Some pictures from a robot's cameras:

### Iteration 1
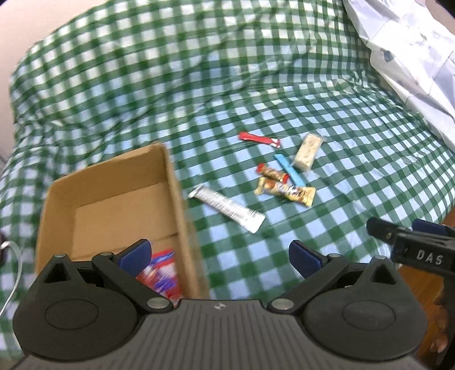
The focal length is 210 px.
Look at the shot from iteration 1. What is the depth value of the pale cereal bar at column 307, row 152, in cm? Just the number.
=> 45.7
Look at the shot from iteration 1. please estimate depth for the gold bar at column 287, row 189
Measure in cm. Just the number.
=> 41.0

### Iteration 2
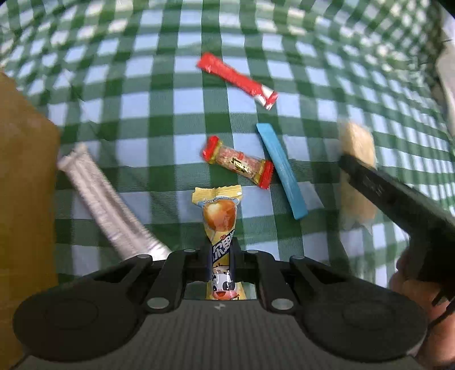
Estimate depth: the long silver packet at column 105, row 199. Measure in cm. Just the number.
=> 17.6

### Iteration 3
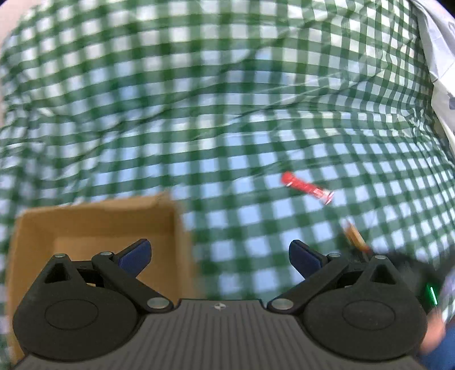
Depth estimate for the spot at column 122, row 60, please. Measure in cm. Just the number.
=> 33.8
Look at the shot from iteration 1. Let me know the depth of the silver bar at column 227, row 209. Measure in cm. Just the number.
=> 42.0
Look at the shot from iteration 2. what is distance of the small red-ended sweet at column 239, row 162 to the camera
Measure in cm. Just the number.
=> 20.1
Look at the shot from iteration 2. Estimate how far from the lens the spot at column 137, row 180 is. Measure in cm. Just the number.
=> 19.0
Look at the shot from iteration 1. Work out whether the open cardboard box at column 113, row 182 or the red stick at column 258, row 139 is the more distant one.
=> red stick
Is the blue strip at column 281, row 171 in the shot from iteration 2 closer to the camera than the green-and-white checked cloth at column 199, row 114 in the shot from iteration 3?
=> yep
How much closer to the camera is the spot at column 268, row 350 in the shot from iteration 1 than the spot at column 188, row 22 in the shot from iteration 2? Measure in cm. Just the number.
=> 19.9
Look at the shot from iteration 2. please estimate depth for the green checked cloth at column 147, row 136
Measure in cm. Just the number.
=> 20.0
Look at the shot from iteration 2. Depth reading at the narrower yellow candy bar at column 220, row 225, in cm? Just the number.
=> 14.1
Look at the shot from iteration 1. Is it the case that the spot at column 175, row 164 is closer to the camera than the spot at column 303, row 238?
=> nope
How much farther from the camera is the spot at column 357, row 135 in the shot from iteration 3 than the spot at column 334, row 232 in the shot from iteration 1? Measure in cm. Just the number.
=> 8.1
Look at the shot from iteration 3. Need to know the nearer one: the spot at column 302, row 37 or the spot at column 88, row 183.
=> spot at column 302, row 37
